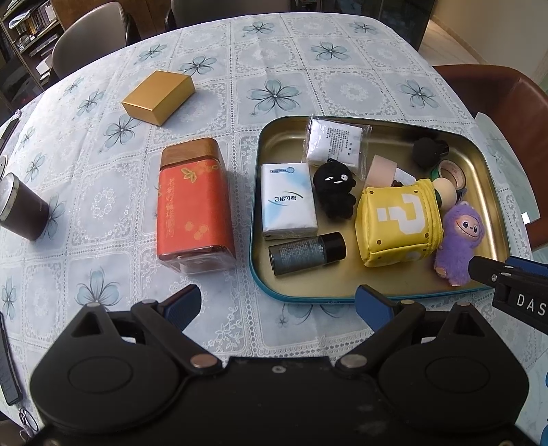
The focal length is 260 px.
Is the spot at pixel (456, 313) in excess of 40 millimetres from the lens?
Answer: Yes.
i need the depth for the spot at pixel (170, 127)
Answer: That's 33.1 centimetres.
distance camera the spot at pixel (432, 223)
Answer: Maybe 18.6 centimetres.
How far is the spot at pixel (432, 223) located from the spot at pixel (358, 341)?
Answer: Straight line: 13.0 centimetres.
